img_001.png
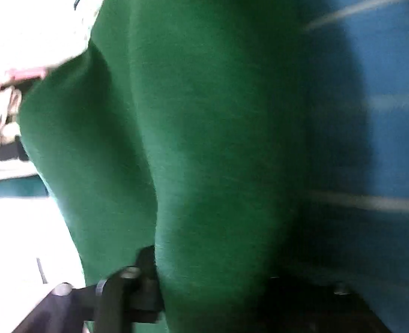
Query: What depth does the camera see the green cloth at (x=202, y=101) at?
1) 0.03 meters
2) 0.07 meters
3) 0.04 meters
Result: 2
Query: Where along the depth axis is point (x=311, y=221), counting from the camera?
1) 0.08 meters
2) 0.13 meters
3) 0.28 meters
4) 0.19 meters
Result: 1
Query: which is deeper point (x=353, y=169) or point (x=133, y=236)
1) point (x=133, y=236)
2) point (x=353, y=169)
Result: 1
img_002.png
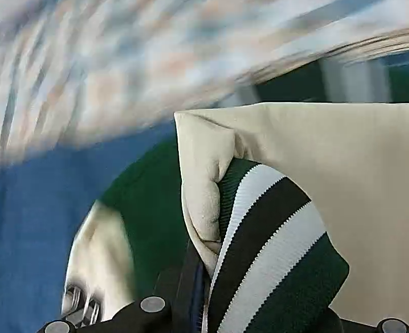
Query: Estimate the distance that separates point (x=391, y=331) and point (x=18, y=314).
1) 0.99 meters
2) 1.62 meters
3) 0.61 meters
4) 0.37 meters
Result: 4
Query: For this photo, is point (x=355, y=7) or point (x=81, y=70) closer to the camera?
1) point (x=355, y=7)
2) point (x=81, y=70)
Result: 1
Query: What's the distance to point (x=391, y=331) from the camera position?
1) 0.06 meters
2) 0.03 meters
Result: 1
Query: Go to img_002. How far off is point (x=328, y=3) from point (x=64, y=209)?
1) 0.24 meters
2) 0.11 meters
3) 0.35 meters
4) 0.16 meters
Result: 3
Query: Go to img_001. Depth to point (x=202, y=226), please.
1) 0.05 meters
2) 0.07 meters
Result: 2
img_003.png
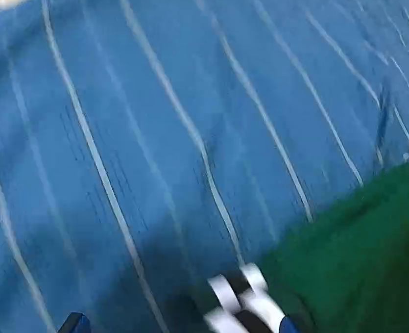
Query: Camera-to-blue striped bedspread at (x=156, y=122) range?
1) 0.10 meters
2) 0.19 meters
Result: 2
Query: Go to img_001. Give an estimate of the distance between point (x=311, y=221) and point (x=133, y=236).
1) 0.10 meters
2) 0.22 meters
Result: 1
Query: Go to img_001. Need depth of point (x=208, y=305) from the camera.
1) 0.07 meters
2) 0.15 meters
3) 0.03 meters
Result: 1
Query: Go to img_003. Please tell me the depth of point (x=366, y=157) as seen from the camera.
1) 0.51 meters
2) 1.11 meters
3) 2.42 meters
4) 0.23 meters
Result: 4
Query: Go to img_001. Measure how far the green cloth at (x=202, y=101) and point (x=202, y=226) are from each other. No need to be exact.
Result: 0.04 meters
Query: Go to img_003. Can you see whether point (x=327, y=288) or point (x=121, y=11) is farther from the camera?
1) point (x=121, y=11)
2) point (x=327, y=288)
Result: 1
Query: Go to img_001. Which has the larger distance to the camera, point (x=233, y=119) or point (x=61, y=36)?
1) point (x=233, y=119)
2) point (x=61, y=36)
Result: 2
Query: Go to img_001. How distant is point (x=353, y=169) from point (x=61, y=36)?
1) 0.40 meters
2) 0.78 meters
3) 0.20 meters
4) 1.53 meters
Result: 4
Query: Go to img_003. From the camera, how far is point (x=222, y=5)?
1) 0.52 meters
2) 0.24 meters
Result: 2
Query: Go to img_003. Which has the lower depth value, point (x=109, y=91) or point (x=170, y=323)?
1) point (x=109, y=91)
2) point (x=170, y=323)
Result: 2
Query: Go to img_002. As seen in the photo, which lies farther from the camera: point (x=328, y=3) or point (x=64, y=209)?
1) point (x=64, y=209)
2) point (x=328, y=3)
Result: 1
